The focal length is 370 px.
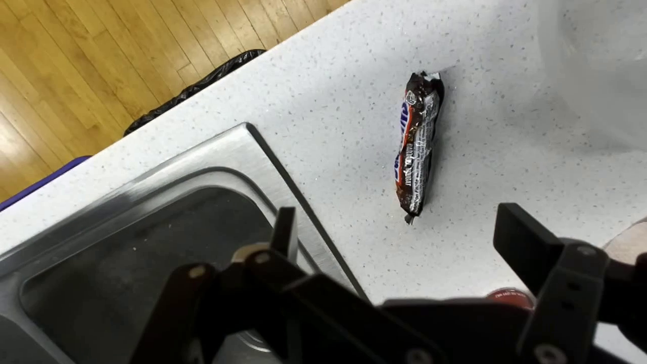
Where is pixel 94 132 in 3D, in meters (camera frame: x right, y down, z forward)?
(-0.839, -0.181, 1.346)

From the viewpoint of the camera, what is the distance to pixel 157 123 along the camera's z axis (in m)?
0.356

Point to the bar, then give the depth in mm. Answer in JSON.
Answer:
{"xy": [417, 146], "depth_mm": 324}

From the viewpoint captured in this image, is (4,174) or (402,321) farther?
(4,174)

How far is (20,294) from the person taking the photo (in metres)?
0.456

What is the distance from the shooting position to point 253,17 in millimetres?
1142

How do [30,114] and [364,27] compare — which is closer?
[364,27]

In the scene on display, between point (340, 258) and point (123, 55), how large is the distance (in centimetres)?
119.1

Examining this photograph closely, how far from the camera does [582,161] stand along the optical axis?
341 mm

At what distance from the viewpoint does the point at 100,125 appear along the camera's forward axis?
1.336 m

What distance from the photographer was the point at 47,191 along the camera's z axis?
15.63 inches

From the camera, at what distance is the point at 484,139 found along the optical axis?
340mm

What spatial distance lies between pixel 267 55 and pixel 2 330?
0.483 m

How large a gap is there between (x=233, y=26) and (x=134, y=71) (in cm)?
38.2

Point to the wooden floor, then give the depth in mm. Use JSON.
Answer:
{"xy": [101, 76], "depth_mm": 1266}

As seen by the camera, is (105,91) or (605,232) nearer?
(605,232)

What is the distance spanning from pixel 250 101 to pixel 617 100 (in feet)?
1.037

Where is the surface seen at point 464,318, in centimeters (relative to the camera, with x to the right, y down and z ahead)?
(3.4, 3.4, 9.2)

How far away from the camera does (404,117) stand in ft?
1.054
